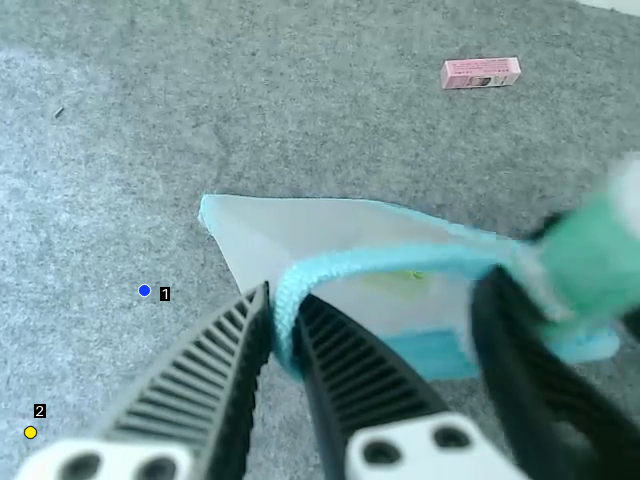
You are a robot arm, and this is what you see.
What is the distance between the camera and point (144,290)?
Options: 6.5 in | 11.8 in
11.8 in
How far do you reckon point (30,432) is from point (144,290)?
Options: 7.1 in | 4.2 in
4.2 in
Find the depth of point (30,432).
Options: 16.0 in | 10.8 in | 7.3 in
10.8 in
